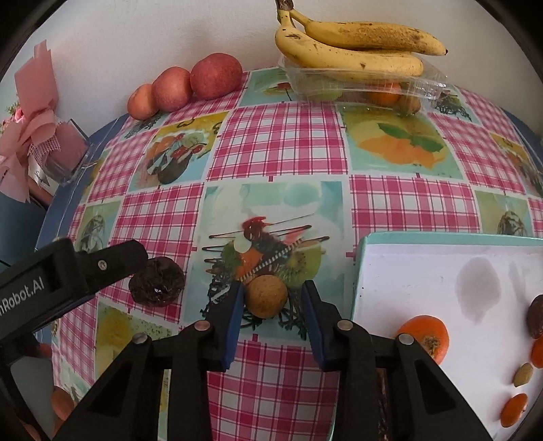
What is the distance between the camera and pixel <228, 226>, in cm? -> approximately 16 cm
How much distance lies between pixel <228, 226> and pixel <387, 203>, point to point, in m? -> approximately 0.12 m
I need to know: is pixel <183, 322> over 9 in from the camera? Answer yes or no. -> no
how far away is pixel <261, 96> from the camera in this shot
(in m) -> approximately 0.23 m
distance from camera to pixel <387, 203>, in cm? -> approximately 14 cm
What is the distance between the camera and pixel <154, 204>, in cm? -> approximately 19 cm
